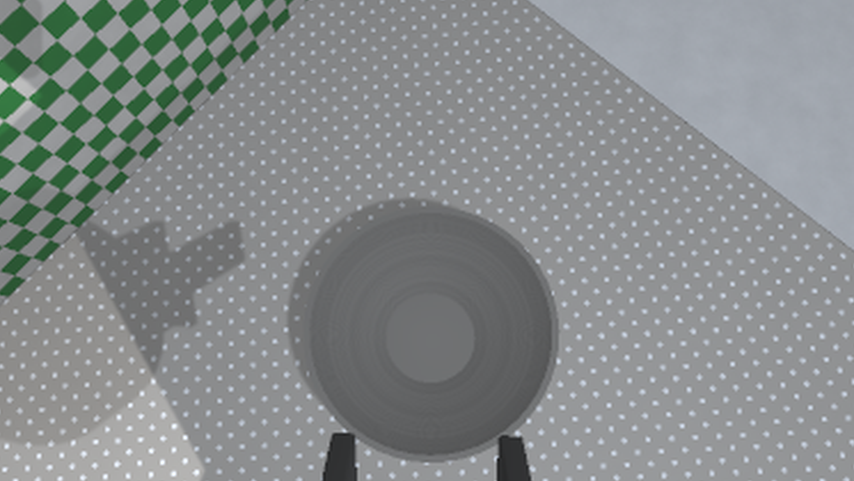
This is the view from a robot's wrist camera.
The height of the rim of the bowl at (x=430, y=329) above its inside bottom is 5.8 centimetres.
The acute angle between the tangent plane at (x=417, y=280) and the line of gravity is 48 deg.
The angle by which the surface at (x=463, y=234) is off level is 54 deg.
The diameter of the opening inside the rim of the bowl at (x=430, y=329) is 17.4 centimetres.
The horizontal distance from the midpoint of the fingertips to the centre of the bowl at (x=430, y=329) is 6.8 centimetres.
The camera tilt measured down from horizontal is 77 deg.
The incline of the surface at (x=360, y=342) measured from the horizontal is 44 deg.
